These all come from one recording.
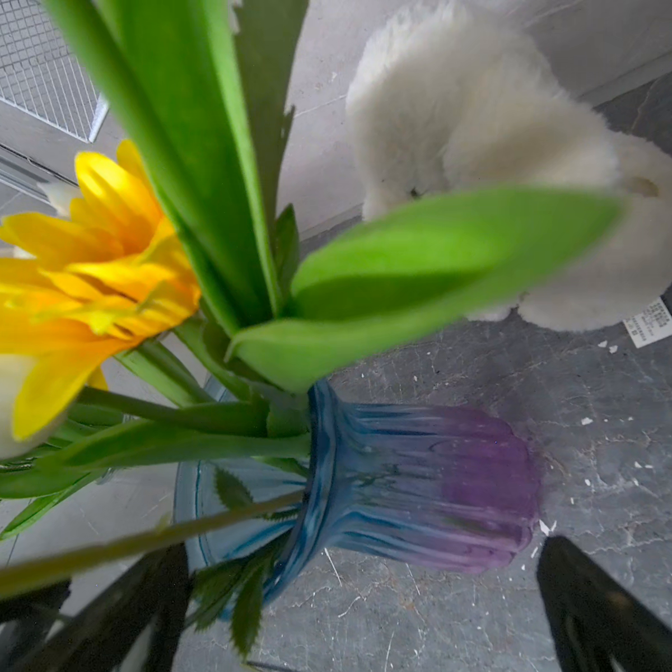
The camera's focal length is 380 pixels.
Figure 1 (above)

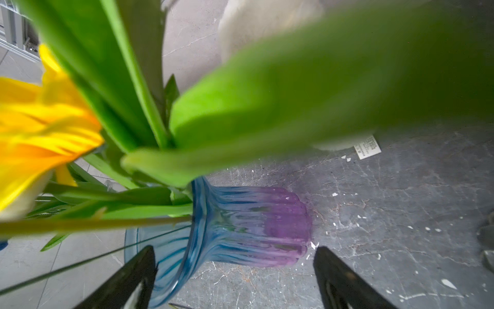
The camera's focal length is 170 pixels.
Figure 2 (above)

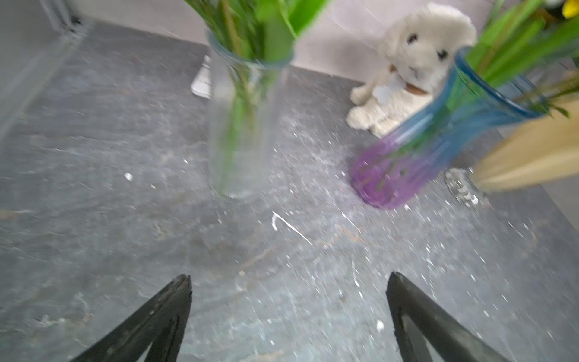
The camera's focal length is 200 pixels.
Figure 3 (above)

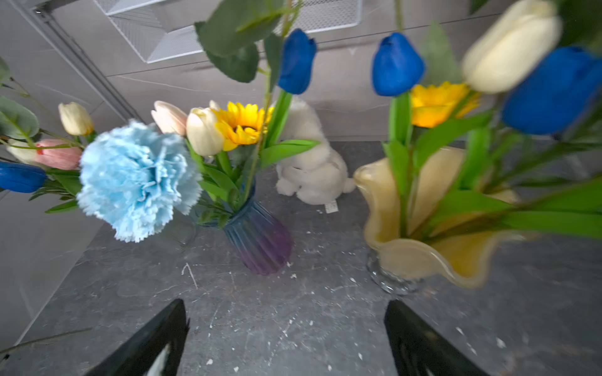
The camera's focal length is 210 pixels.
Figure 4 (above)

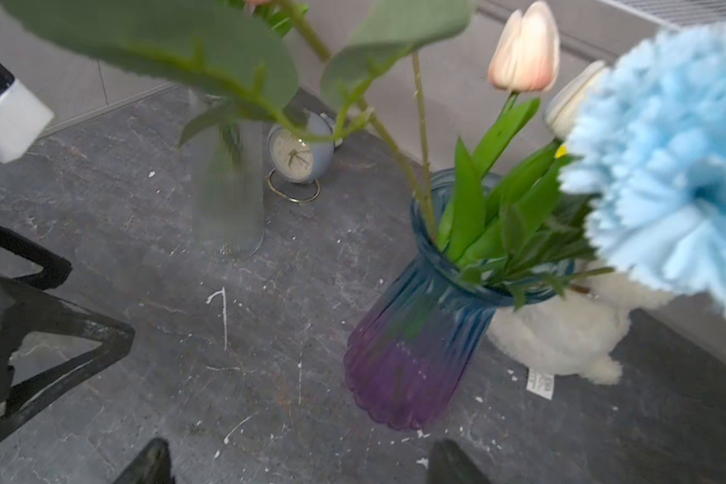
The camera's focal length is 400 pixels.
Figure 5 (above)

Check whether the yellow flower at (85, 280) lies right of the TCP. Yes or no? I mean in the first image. No
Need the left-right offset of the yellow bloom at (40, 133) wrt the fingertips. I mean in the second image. Approximately 64mm to the left.
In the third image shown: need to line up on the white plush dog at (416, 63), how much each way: That's 204mm to the right and 89mm up.
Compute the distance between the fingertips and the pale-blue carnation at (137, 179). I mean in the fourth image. approx 107mm
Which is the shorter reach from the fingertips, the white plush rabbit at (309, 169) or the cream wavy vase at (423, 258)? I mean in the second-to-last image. The cream wavy vase is nearer.
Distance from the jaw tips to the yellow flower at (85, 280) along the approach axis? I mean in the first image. That'd be 11mm.
